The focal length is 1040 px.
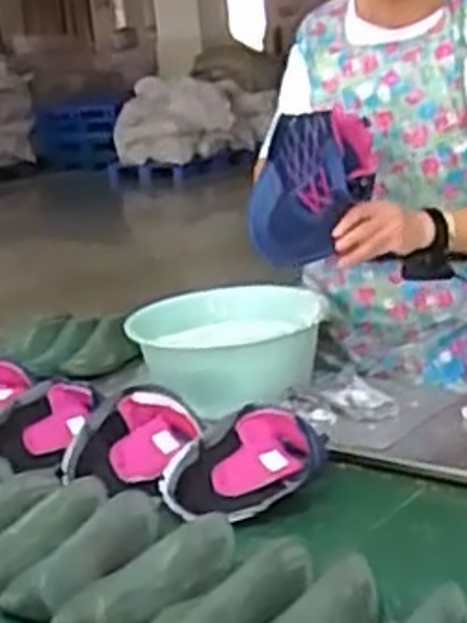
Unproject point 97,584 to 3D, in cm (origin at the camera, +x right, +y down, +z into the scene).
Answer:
(-14.1, 28.4, 105.2)

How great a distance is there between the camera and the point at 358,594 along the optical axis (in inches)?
38.75

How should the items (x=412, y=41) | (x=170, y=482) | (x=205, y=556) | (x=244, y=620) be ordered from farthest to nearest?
(x=412, y=41)
(x=170, y=482)
(x=205, y=556)
(x=244, y=620)

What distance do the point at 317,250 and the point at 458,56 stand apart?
37.7 centimetres

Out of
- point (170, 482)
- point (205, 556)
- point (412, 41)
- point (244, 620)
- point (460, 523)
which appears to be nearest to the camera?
point (244, 620)

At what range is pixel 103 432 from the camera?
4.607ft

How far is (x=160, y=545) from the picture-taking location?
42.19 inches

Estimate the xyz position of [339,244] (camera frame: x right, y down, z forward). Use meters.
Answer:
(0.144, -0.090, 1.454)

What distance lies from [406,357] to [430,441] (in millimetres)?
229

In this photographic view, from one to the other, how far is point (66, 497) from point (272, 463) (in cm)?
27.9

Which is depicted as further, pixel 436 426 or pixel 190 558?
pixel 436 426

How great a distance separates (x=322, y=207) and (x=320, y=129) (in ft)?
0.33

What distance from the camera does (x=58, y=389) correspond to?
155.6 cm

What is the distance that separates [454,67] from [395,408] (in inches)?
19.91

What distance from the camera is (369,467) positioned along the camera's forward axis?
53.51 inches

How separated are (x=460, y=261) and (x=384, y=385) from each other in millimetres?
222

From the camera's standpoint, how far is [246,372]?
1.56m

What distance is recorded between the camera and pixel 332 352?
1.69 m

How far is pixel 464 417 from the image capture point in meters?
1.45

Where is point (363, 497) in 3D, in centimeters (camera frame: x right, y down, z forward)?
(16.0, 23.0, 127.7)

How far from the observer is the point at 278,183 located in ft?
4.67

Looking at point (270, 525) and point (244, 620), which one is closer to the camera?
point (244, 620)
